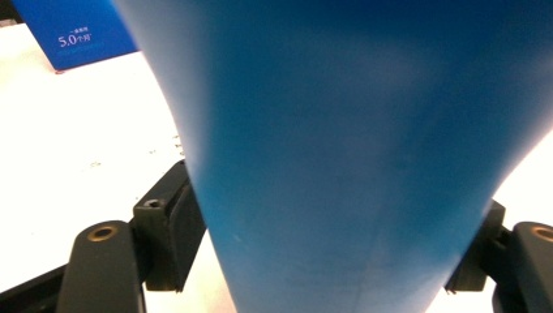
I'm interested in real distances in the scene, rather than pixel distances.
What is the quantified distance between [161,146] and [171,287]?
0.176m

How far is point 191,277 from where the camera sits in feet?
0.514

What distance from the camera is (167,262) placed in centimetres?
7.4

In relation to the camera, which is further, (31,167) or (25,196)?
(31,167)

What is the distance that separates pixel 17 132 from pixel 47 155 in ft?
0.184

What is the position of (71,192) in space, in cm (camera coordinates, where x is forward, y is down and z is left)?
(20.2, 2.6, 14.8)

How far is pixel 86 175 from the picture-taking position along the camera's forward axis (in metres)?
0.214

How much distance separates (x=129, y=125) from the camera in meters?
0.254

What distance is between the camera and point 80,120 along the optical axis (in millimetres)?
262

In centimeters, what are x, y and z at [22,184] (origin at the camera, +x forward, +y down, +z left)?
(20.9, 2.1, 18.8)

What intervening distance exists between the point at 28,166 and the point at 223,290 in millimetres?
194

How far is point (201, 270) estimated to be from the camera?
159mm

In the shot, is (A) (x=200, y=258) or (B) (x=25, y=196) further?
(B) (x=25, y=196)

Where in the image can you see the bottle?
(339, 162)

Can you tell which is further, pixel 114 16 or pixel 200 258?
pixel 114 16

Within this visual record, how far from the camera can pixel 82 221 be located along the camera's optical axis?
18.4 centimetres

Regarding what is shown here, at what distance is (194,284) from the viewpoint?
153mm

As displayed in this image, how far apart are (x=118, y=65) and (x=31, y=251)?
239mm
